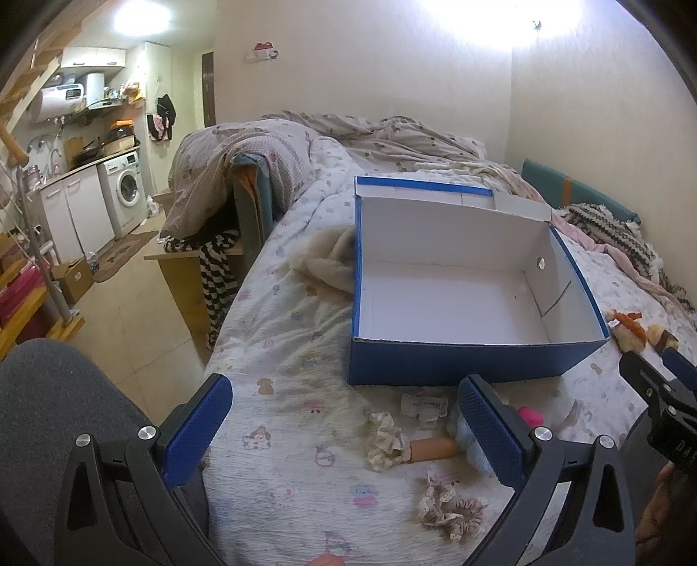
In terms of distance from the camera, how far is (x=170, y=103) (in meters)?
2.107

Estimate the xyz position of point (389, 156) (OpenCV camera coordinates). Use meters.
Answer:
(0.245, -0.789, 1.351)

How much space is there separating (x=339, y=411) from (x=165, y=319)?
3.875 ft

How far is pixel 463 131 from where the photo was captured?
1.491 meters

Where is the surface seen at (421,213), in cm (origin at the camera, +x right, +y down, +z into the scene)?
(11.3, -12.2, 37.4)

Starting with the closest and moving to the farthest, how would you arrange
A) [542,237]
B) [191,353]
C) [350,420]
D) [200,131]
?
[350,420] < [542,237] < [200,131] < [191,353]

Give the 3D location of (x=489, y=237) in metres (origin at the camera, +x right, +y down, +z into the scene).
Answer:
(0.238, -0.097, 0.392)

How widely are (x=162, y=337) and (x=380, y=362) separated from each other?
1141 mm

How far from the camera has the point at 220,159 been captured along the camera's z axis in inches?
22.10

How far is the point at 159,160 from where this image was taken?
7.482ft

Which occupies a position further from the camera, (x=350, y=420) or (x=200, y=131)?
(x=200, y=131)

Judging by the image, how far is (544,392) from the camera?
286 millimetres

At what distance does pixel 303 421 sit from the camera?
0.886ft

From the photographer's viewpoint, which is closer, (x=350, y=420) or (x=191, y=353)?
(x=350, y=420)

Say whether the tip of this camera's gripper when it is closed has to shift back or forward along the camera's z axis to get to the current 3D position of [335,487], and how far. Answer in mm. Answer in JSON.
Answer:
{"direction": "forward", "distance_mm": 74}

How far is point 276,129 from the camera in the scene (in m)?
0.879

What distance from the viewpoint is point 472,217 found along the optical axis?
36.8cm

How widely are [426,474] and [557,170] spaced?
1.746 meters

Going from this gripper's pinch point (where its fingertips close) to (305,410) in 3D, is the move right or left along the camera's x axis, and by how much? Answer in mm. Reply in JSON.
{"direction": "left", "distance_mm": 45}

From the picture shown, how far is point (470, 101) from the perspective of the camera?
135.6 centimetres

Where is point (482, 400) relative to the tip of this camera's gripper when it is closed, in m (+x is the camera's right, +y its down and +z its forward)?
(0.050, 0.003, -0.047)

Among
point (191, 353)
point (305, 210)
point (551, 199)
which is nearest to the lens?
point (305, 210)

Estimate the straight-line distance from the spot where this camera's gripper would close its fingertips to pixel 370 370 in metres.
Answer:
0.152

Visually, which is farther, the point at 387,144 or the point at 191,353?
the point at 387,144

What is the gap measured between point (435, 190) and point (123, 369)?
1.336 meters

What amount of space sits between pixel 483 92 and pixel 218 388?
2168mm

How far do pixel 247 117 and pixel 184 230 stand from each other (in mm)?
1267
